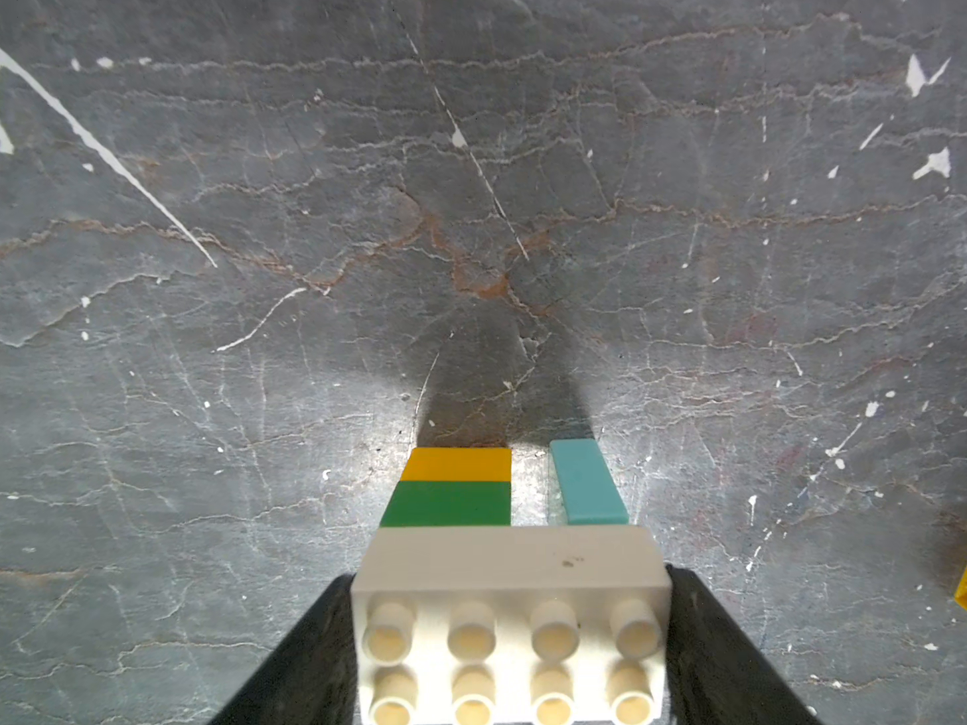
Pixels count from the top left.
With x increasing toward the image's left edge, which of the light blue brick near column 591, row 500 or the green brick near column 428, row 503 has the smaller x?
the light blue brick
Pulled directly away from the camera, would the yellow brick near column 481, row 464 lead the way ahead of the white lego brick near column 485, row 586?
yes
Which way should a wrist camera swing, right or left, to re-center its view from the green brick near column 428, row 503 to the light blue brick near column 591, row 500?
right
